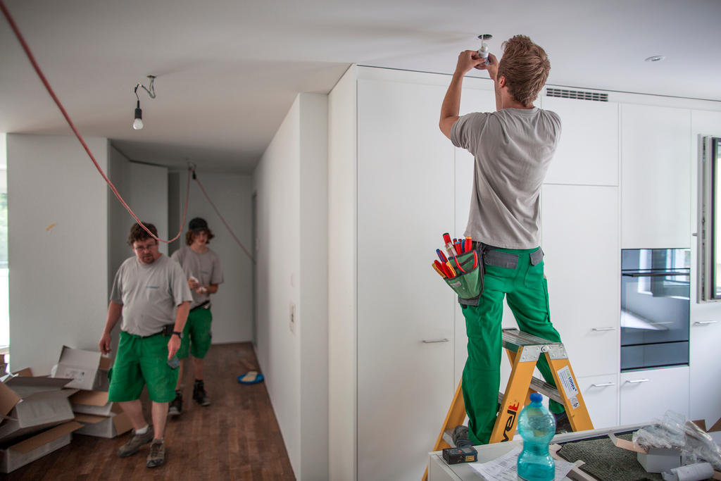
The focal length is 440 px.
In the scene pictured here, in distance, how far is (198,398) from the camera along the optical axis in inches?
162

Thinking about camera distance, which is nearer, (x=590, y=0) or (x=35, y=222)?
(x=590, y=0)

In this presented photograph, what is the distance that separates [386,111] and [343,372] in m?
1.38

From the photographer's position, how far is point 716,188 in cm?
276

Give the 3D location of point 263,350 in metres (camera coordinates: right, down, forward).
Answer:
(-1.04, 1.19, 4.76)

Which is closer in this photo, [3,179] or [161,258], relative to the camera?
[161,258]

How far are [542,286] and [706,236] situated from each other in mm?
1851

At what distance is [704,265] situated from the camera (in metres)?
2.75

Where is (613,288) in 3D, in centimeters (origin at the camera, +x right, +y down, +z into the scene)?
(149, 28, 259)

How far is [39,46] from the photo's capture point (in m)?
1.95

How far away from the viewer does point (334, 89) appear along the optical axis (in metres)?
2.53

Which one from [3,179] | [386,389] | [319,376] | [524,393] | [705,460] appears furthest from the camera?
[3,179]

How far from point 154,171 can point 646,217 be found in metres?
5.00

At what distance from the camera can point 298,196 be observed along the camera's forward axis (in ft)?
8.80

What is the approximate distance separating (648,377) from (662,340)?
0.78 ft

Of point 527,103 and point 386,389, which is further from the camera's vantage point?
point 386,389

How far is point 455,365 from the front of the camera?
2.34 meters

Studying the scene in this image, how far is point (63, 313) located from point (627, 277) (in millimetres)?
4380

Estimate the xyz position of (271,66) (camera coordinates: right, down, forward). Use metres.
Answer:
(-0.45, -0.88, 2.23)

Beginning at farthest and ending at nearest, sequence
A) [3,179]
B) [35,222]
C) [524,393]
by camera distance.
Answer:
1. [3,179]
2. [35,222]
3. [524,393]

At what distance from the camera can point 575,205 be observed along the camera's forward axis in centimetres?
253

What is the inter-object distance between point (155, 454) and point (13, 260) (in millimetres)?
2159

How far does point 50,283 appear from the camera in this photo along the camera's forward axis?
3.83m
